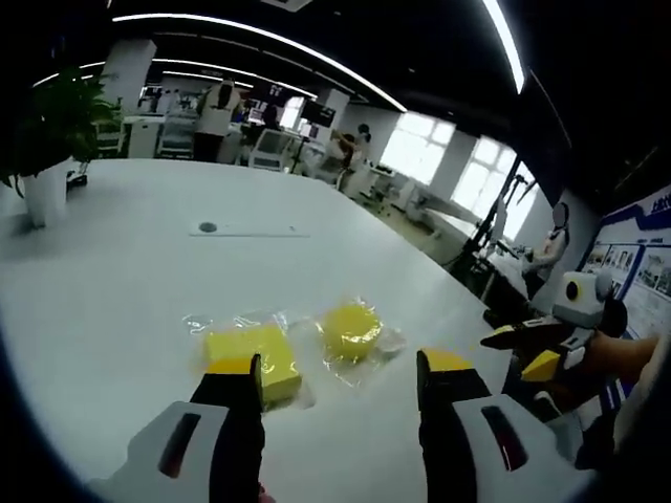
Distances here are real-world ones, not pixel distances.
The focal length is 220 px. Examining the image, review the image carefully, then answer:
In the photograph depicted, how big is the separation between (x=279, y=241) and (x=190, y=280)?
0.230 meters

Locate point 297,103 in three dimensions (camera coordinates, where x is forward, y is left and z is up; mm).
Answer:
(5857, 1361, 4752)

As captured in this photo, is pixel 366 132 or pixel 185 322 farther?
pixel 366 132

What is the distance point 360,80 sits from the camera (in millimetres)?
3691

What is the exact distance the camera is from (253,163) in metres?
2.352

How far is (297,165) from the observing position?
381.3 cm

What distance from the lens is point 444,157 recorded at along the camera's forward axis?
4.419m

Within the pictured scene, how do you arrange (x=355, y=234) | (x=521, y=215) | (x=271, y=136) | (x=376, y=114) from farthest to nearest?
(x=376, y=114) → (x=521, y=215) → (x=271, y=136) → (x=355, y=234)

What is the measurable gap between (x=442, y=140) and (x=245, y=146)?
431.2cm

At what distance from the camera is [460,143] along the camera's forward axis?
161.04 inches

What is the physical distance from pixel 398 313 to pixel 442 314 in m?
0.140

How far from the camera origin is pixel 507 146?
3344mm

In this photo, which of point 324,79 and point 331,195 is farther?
point 324,79

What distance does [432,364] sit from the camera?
8.5cm

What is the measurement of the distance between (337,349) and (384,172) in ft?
15.460

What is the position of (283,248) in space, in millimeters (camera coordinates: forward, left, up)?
(458, 118, 6)

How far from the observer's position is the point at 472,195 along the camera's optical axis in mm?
4081
